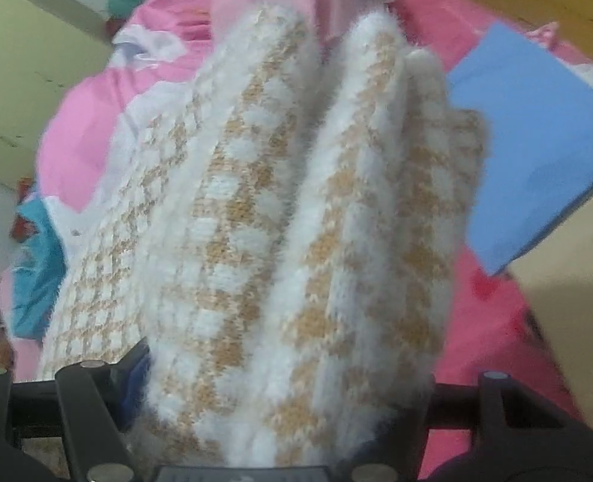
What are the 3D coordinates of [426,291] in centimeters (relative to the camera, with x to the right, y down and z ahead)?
(2.7, 1.0, 9.1)

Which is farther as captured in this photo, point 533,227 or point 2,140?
point 2,140

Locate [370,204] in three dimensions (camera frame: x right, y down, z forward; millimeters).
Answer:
(15, -7, 88)

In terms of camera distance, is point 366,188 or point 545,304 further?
point 545,304

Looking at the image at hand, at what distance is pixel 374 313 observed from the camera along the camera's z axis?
0.277ft

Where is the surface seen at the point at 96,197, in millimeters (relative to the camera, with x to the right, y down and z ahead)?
(-425, -96, 887)

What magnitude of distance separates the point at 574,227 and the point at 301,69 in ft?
1.289

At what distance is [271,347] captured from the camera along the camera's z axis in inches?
3.20

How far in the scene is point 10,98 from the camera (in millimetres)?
1889

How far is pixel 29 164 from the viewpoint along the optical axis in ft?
6.991

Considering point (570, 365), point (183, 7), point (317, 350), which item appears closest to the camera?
point (317, 350)

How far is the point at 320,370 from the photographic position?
7.6 cm

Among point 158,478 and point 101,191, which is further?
point 101,191

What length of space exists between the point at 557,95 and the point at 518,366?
1.024 ft

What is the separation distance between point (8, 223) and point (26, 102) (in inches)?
26.19

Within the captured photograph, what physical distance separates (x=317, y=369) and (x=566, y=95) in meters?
0.499

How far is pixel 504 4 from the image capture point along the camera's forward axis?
1.458 meters

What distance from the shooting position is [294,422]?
0.073m

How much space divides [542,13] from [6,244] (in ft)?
8.647

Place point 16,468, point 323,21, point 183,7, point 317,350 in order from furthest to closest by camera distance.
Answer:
point 183,7 → point 323,21 → point 317,350 → point 16,468

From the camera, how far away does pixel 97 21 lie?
2.019 meters

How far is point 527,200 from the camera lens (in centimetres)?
43.6

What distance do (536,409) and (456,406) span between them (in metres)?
0.018
